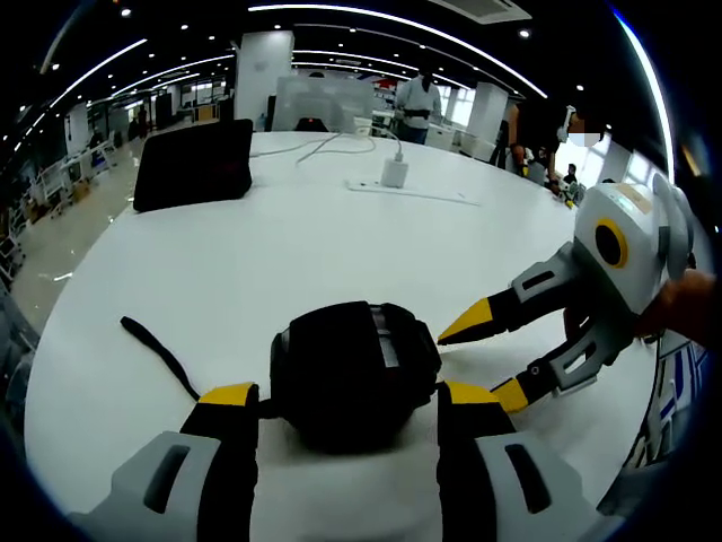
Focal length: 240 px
Work out how far the black tape measure at x=355, y=374 is from the black strap at x=158, y=351. A rough figure will do. Answer: 0.17 meters
Work out how far the spot at x=200, y=203 is from the spot at x=217, y=241. A rough figure will do. Answer: 0.13 meters
Work out how far the spot at x=363, y=71 is from the spot at x=188, y=324. A rough figure will do. Answer: 6.81 meters
Work out how far the spot at x=521, y=215 is from the spot at x=167, y=360. A rough figure will do. Answer: 0.76 meters
Depth to the black strap at x=158, y=351, please. A rough figure will do. Answer: 0.14 meters
the depth at the spot at x=200, y=203? A rough figure will do. Answer: 0.33 meters
